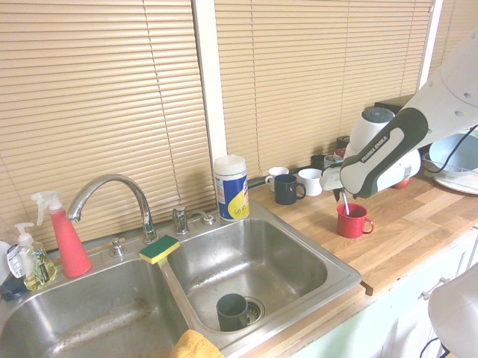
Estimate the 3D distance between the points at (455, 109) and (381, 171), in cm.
16.7
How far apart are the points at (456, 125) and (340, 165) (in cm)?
34.2
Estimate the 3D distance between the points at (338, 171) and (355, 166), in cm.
17.5
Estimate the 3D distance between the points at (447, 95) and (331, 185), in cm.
42.0
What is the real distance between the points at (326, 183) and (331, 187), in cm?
3.3
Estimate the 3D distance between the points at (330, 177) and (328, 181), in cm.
1.6
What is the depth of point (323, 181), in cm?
83.4
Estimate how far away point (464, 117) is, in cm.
45.3
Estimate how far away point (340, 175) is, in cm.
81.0
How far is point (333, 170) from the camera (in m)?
0.809
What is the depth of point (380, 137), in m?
0.554
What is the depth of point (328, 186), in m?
0.844
